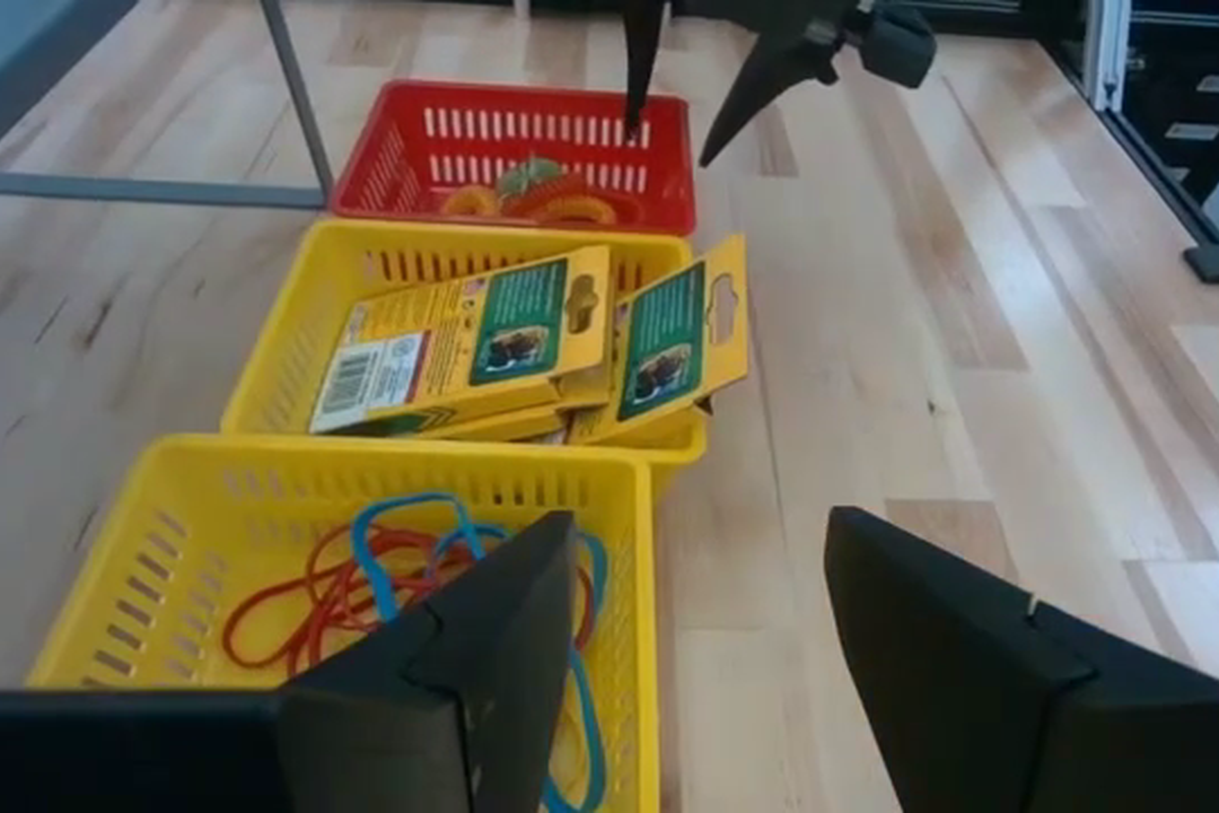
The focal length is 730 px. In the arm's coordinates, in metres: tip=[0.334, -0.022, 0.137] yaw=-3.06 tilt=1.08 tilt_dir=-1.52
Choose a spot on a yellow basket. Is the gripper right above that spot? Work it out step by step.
Yellow basket: at (224, 509)
Where the gripper would land: (669, 738)
Offset right in the image ≈ -0.142 m
Offset up in the image ≈ 0.077 m
Image right, in the arm's axes = (cos(yaw), sin(yaw)) = (cos(-3.06), sin(-3.06)) = (-0.997, -0.082)
Image up, in the arm's axes = (-sin(yaw), cos(yaw)) = (0.082, -0.997)
Move = offset right · image right + offset up · image up = -0.142 · (-0.997, -0.082) + 0.077 · (0.082, -0.997) = (0.148, -0.065) m
Target = tip + move = (0.334, -0.022) + (0.148, -0.065) = (0.482, -0.087) m
Length of the move = √(0.148² + (-0.065)²) = 0.162 m
Lined up (within 0.02 m)? 0.162 ≥ 0.02, so no
